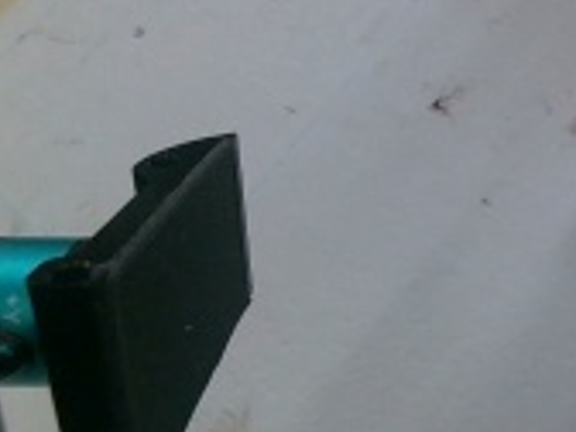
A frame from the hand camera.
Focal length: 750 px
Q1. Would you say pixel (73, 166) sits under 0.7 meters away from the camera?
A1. yep

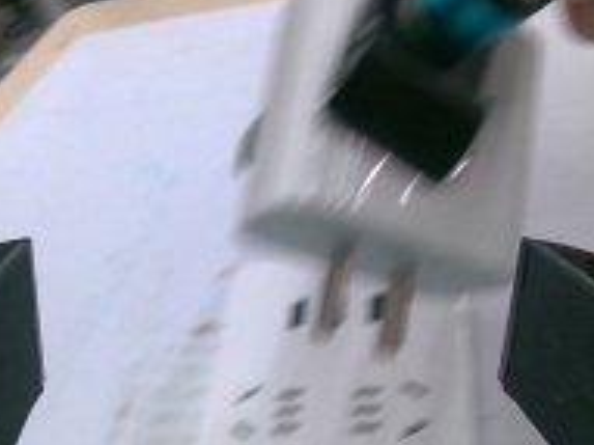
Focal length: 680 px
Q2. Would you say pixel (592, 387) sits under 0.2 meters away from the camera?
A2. yep

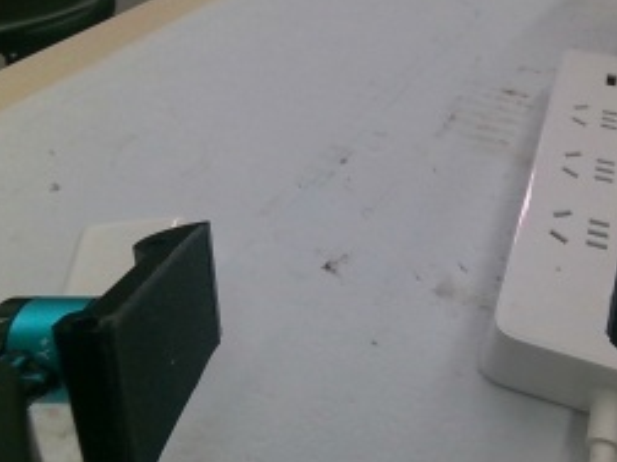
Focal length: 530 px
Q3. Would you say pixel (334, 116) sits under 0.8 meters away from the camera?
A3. yep

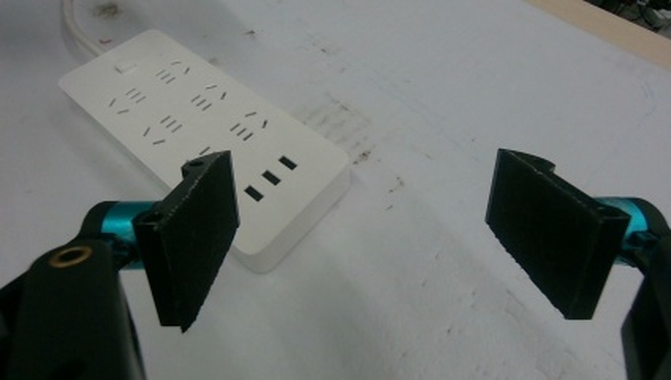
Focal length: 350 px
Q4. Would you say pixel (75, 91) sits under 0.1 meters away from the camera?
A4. nope

